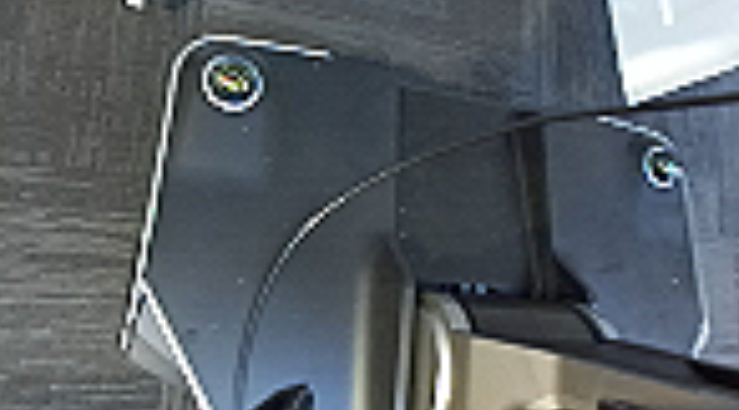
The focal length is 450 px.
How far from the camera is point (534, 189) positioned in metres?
0.539

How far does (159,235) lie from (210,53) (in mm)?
179

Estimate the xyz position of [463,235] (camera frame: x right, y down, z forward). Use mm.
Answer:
(104, 34, 506)

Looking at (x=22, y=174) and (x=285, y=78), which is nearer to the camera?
(x=285, y=78)

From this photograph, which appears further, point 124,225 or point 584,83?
point 584,83

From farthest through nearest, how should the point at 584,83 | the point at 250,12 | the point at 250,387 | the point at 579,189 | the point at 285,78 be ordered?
the point at 584,83
the point at 250,12
the point at 579,189
the point at 285,78
the point at 250,387

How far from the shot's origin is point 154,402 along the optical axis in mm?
603

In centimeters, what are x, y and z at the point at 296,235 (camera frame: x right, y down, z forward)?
(-6.8, 2.8, 41.8)

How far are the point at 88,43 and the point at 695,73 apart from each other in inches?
37.44

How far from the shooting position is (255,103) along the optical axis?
0.431m

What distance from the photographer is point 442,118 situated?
540 millimetres

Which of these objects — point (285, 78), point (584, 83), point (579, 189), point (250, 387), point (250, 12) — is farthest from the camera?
point (584, 83)

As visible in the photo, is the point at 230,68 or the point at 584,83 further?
the point at 584,83

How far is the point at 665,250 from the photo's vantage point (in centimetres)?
57.6

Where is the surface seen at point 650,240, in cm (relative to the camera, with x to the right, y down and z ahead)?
(35.3, 4.5, 57.1)

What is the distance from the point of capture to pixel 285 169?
0.429 metres

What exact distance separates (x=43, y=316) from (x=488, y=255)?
561 millimetres

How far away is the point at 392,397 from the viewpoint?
1.241ft

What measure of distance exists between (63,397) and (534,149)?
66.8 cm

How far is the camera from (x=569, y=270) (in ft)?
1.704

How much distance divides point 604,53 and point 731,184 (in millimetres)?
454

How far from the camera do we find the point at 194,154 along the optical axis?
0.403 m

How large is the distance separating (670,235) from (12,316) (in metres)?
0.842
